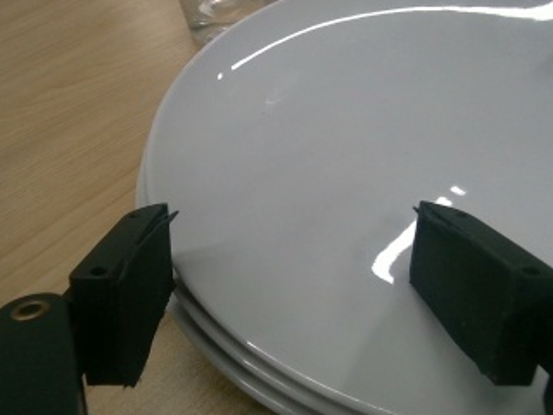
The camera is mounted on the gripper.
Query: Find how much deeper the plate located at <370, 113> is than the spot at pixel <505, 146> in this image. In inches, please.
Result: 0.9
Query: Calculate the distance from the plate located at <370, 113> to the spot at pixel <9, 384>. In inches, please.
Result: 5.7
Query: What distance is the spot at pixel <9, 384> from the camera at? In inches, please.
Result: 1.8
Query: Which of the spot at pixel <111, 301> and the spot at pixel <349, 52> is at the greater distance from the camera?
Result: spot at pixel <349, 52>
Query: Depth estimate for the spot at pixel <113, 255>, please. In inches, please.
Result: 2.8
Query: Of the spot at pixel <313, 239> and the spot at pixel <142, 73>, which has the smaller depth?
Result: spot at pixel <313, 239>
